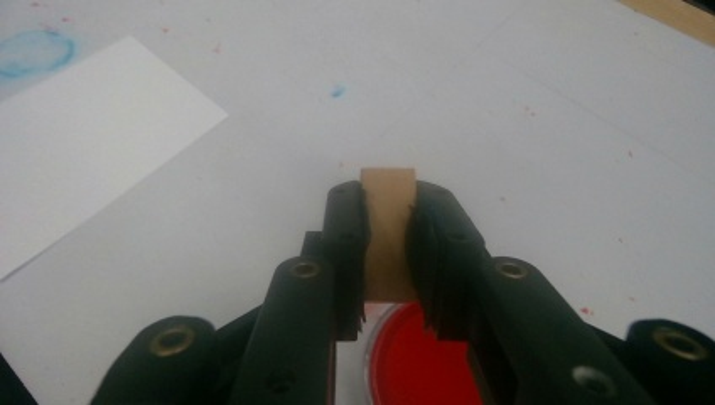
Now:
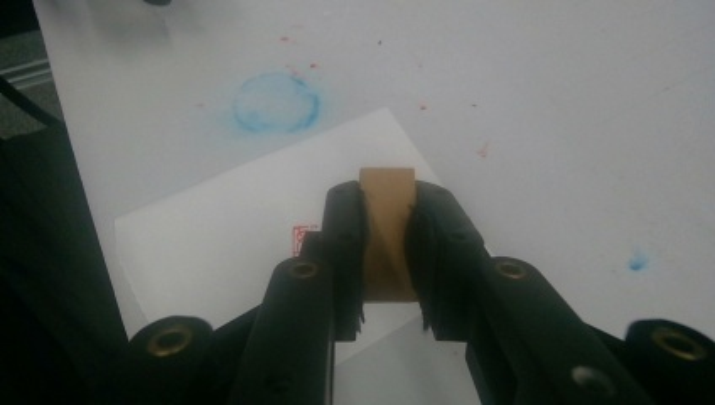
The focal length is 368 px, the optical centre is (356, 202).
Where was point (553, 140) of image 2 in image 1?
[273, 29]
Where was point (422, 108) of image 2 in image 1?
[164, 31]
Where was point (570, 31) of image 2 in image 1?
out of view
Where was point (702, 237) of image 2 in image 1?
[385, 65]
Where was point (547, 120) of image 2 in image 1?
[268, 17]
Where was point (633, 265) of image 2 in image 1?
[334, 93]
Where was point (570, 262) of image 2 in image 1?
[286, 102]
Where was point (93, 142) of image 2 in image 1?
out of view
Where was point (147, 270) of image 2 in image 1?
out of view
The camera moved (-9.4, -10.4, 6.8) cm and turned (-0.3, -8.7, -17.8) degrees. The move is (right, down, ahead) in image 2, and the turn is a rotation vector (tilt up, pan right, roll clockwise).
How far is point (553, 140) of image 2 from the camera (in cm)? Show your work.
In image 1: (273, 29)
Lens distortion: small
Without the rotation = (273, 29) rotated by (0.3, 8.7, 17.8) degrees = (385, 20)
Shift in x = 385 - 553 = -168 px
Pixels from centre = 385 - 356 = 29 px
Depth = (focal length × move right - pixels from centre × move ahead) / shift = (368 × (-9.4) - 29 × 6.8) / (-168) = (-3459.2 - 197.2) / (-168) = -3656.4 / (-168) = 21.8 cm
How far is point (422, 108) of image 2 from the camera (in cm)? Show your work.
In image 1: (164, 31)
Lens distortion: small
Without the rotation = (164, 31) rotated by (0.3, 8.7, 17.8) degrees = (286, -2)
Shift in x = 286 - 422 = -136 px
Pixels from centre = 286 - 356 = -70 px
Depth = (focal length × move right - pixels from centre × move ahead) / shift = (368 × (-9.4) - (-70) × 6.8) / (-136) = (-3459.2 - (-476)) / (-136) = -2983.2 / (-136) = 21.9 cm
